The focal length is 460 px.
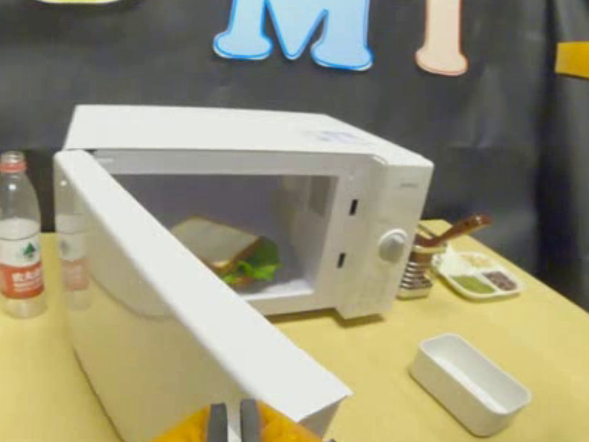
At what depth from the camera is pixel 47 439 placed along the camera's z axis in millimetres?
341

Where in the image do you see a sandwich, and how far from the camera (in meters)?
(240, 256), 0.650 meters

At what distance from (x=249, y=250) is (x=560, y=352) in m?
0.555

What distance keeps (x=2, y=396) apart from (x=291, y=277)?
0.438 metres

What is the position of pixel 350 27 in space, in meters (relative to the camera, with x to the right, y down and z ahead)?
(0.136, -0.476, 0.900)

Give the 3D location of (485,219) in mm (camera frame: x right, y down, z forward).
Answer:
(286, -1, 633)

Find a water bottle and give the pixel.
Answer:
(17, 237)

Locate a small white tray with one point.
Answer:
(471, 381)

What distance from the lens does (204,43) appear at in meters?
0.782

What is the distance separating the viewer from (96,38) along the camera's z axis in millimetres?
678

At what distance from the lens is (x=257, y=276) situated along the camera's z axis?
64.5 cm

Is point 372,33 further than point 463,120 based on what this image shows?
No

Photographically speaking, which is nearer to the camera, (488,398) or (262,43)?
(488,398)

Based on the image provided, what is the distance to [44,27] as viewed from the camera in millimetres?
610

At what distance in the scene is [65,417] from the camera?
0.379m

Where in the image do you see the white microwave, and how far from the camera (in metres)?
[302, 161], 0.516 metres

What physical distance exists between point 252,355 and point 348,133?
566 millimetres

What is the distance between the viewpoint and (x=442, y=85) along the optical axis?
1.078 m

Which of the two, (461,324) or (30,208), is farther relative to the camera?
(461,324)

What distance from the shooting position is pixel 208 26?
77.1 cm

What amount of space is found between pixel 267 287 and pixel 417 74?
730 millimetres
